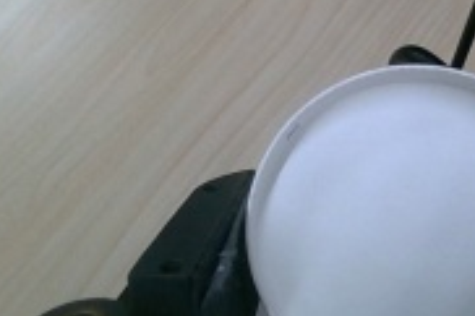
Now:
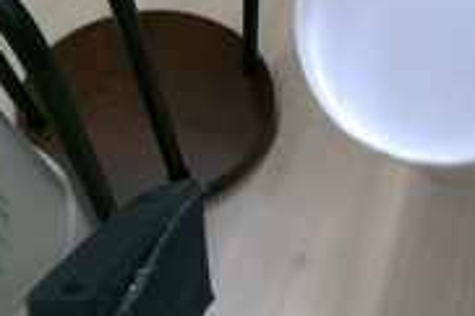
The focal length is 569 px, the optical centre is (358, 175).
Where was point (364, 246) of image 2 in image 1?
out of view
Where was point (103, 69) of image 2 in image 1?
hidden
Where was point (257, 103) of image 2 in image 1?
out of view
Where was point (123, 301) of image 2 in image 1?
on the gripper
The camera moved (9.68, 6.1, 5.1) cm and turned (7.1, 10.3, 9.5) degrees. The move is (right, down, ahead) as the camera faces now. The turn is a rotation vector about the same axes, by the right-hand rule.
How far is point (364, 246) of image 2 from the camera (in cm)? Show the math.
Same point in image 1: out of view, so can't triangulate
Depth ≈ 23.1 cm
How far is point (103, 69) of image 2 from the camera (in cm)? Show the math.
Same point in image 1: hidden, so can't triangulate
Depth ≈ 24.9 cm
